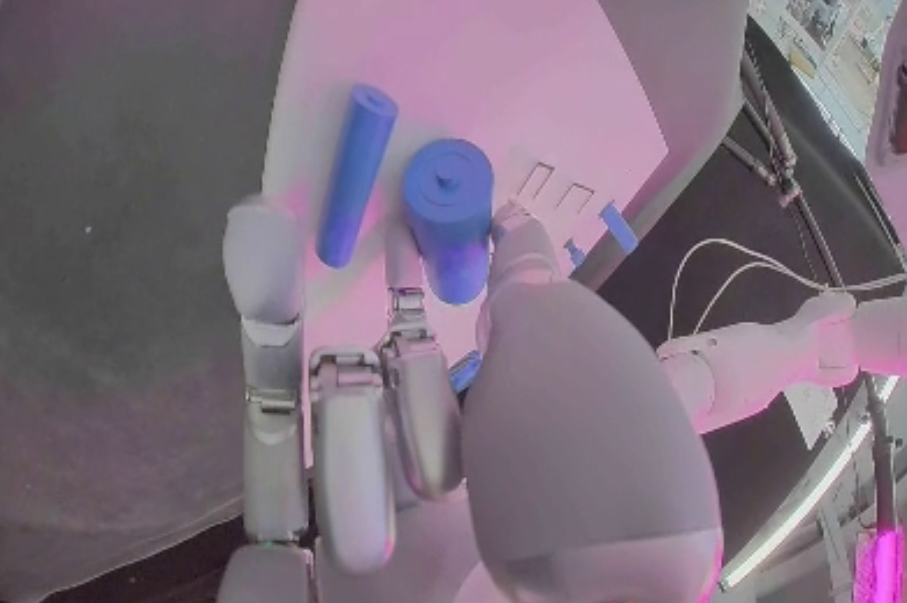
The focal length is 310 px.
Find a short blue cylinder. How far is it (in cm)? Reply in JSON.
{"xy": [369, 121], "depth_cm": 7.3}
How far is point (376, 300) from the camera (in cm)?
16.3
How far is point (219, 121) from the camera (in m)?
0.060
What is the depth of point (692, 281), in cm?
67.5
